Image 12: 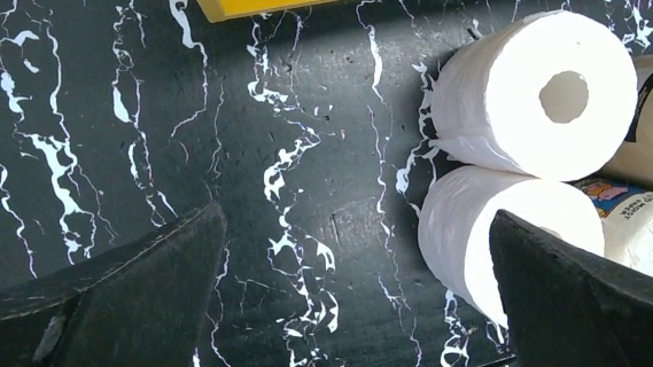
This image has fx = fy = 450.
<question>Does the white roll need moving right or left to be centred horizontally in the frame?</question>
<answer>Left.</answer>
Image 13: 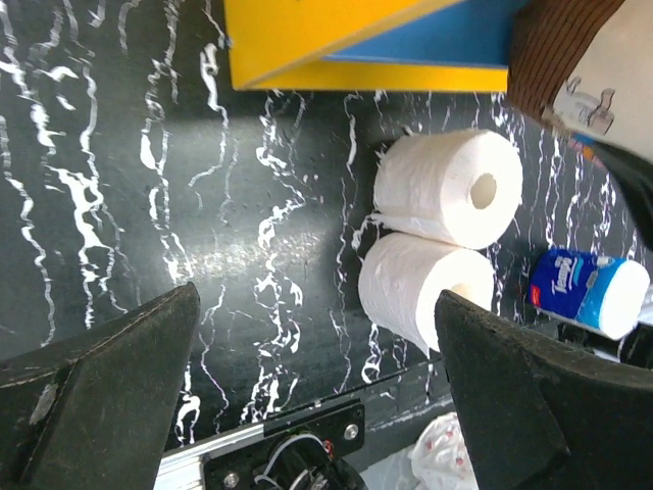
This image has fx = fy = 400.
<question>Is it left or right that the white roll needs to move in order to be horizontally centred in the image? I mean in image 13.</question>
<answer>Left.</answer>
